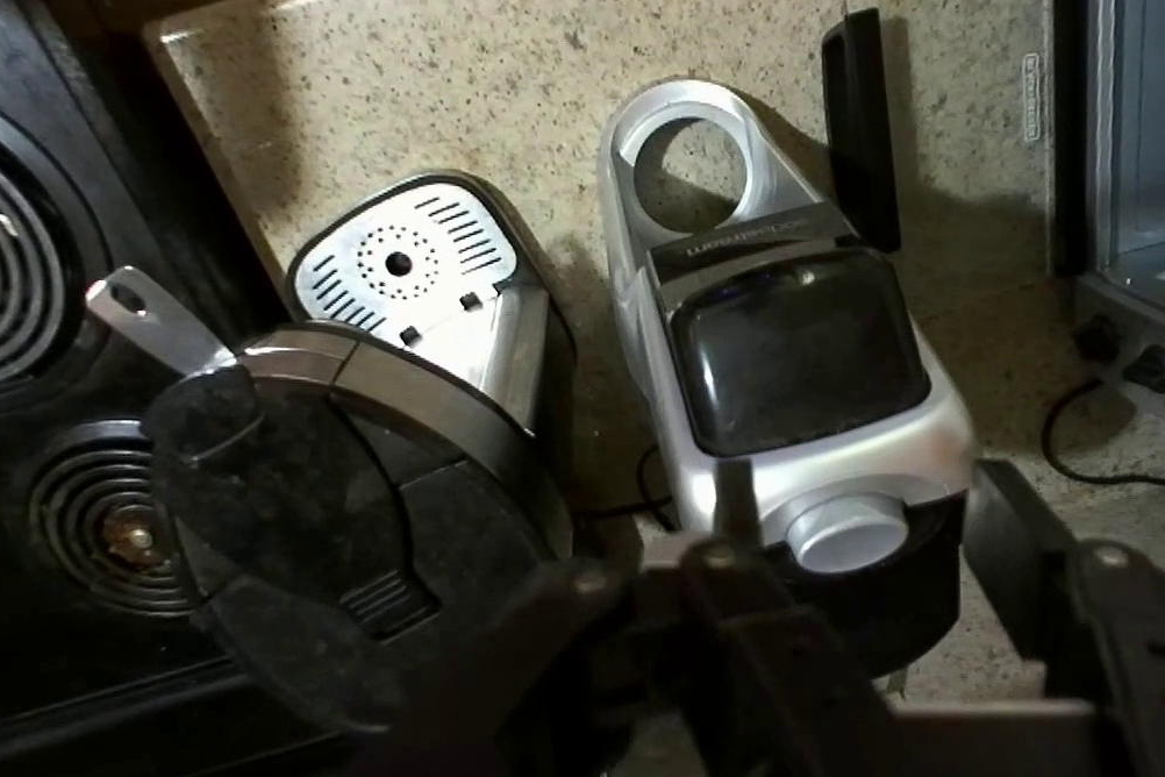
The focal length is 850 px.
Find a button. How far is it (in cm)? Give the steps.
Location: (847, 533)
Endpoints: (791, 548), (903, 518)
Apparent span = sqrt((903 - 791)**2 + (548 - 518)**2) = 116 px
Real span ~ 3.8 cm
Depth = focal length * real span / apparent span = 850 * 3.8 / 116 = 27.8 cm
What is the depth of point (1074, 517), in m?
0.837
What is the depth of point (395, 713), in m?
0.421
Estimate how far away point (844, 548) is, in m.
0.280
